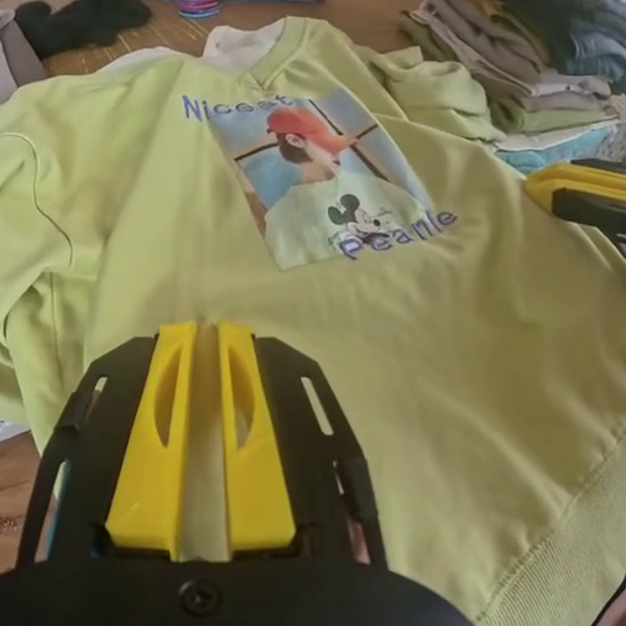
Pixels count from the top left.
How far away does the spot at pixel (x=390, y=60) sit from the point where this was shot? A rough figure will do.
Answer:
38 centimetres
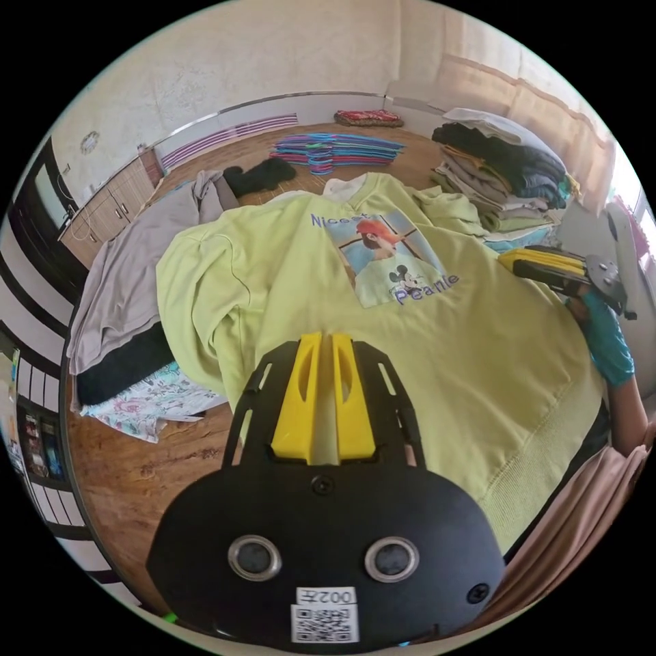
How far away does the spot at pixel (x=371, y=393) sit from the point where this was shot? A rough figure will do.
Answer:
8 centimetres
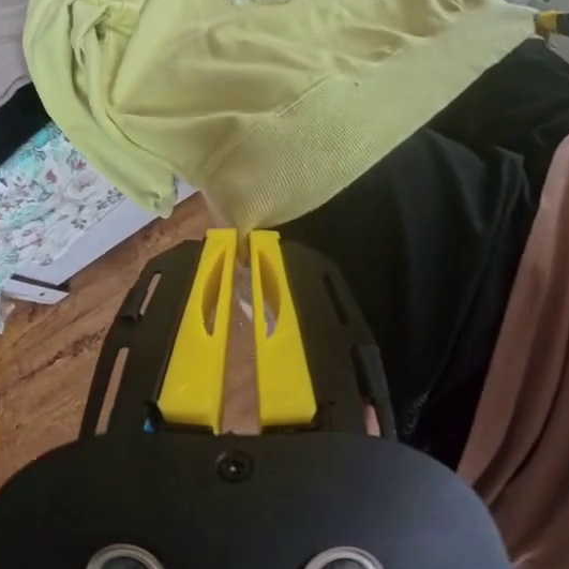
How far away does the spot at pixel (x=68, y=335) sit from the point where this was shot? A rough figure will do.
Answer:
83 centimetres
